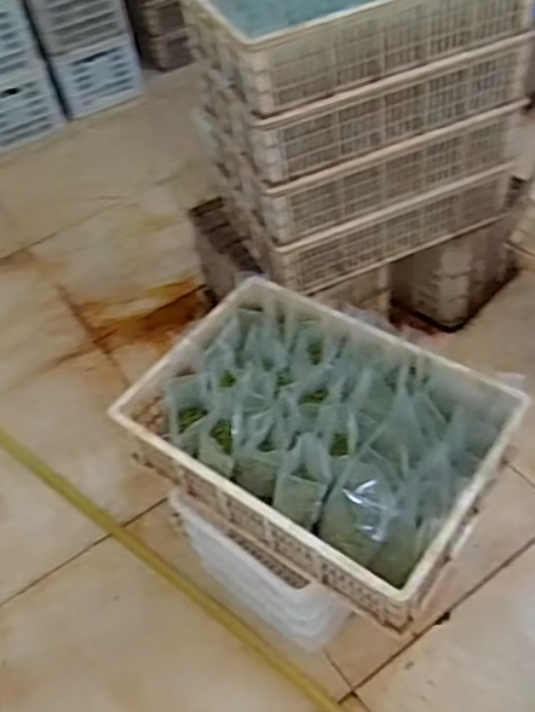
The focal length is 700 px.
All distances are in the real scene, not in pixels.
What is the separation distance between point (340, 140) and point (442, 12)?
11.74 inches

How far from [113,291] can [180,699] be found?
119.6 cm

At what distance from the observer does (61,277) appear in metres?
2.259

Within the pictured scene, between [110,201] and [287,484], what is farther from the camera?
[110,201]

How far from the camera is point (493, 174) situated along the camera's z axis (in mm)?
1585

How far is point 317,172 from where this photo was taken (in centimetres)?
142.2

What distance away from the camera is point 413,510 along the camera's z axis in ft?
3.509

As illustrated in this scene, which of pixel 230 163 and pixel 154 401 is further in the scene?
pixel 230 163

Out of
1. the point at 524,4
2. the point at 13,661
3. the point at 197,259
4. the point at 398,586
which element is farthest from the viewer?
the point at 197,259

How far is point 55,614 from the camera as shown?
1458mm

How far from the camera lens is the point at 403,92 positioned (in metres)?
1.357

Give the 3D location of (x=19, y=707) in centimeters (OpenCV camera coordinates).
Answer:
(-47.1, 66.9, 137.8)

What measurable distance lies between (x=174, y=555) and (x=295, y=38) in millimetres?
1151

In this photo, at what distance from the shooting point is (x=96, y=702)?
135.9 centimetres

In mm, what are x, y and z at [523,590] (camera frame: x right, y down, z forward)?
(521, 476, 1438)

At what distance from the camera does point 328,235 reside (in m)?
1.549

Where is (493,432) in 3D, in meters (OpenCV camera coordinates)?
(0.378, 0.127, 1.171)

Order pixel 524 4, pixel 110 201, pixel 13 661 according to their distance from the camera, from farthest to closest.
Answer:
pixel 110 201 → pixel 13 661 → pixel 524 4

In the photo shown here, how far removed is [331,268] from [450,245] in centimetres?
33.0

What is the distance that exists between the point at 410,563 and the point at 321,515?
15.6cm

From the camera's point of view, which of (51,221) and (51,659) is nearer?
(51,659)

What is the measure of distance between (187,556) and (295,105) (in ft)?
3.367

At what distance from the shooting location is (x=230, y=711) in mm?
1358
